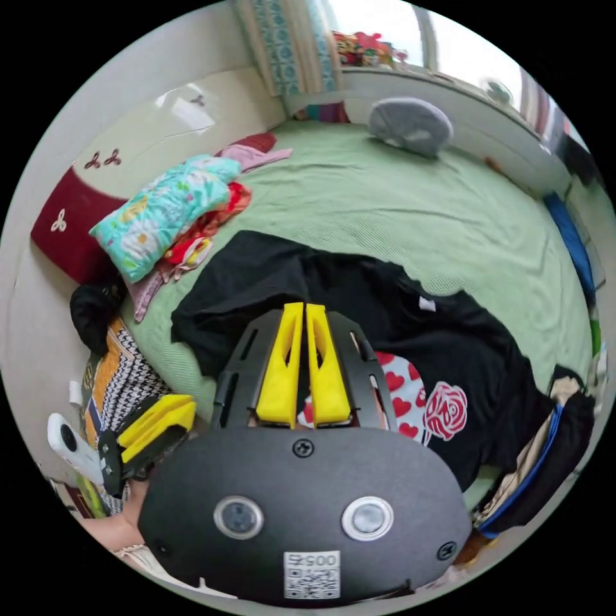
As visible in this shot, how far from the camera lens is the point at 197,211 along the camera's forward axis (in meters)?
0.41

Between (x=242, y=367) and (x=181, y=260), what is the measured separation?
1.720ft

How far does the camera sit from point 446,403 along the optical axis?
0.23 m

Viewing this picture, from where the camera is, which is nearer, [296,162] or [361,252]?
[361,252]

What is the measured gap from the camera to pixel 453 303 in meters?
0.27

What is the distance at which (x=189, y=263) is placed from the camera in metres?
0.45

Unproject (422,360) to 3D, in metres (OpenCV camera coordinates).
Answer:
(0.199, 0.083, 0.263)

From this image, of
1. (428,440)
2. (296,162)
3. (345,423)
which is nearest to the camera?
(345,423)

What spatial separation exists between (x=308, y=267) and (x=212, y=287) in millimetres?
222

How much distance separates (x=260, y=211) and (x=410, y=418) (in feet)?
2.05

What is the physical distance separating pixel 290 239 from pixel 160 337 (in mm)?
432

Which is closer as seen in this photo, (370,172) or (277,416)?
(277,416)

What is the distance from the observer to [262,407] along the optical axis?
0.205ft

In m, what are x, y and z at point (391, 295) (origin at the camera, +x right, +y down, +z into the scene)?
(0.156, -0.030, 0.304)

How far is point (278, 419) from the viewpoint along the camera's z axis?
60mm

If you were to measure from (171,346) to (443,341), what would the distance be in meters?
0.60

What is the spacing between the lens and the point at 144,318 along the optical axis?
418 millimetres

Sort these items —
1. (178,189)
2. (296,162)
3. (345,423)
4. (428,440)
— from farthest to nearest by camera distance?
1. (296,162)
2. (178,189)
3. (428,440)
4. (345,423)

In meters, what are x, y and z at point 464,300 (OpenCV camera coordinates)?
(0.303, -0.022, 0.266)

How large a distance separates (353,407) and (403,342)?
0.26 m

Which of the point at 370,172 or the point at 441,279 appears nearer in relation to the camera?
the point at 441,279

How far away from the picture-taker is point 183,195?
0.38 meters

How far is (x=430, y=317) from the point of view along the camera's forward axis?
273 mm
